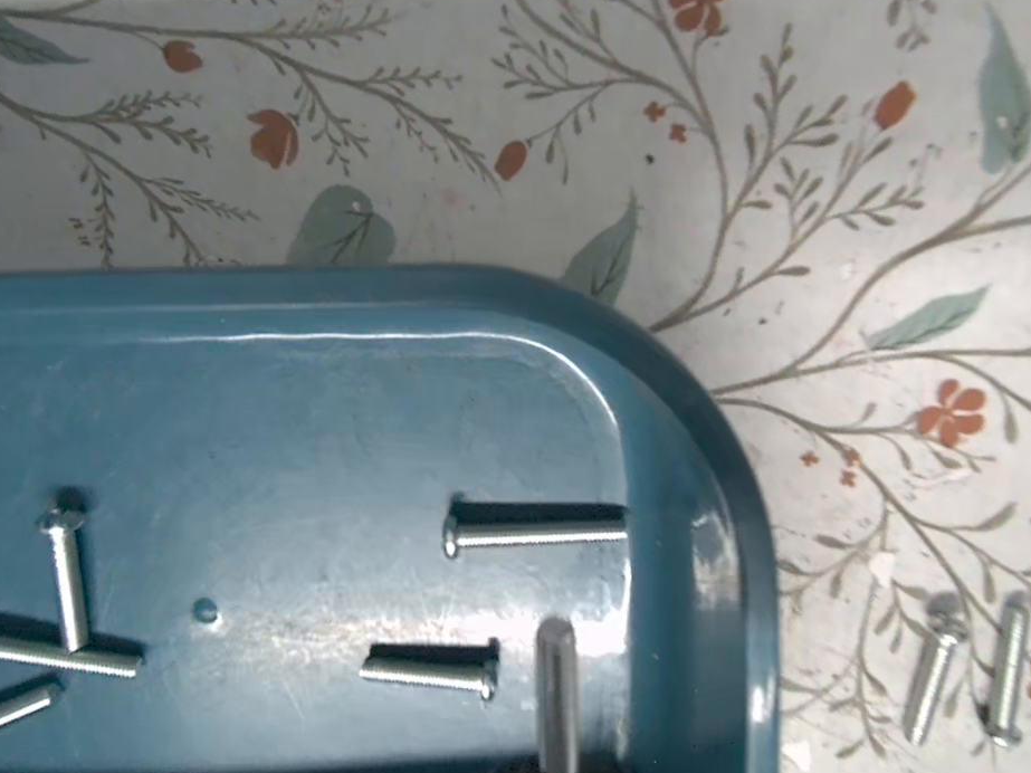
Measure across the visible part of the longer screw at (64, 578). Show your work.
Actual size: about 3.6 cm
Opposite edges: (61, 506), (68, 651)
Apparent size = sqrt((68 - 61)^2 + (651 - 506)^2) = 145 px
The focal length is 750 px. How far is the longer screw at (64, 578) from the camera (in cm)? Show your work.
Depth = focal length * actual size / apparent size = 750 * 3.6 / 145 = 18.6 cm
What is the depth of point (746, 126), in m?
0.169
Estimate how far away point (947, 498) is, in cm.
18.6
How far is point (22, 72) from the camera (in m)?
0.166
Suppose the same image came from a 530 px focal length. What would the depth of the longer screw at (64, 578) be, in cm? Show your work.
Depth = focal length * actual size / apparent size = 530 * 3.6 / 145 = 13.2 cm
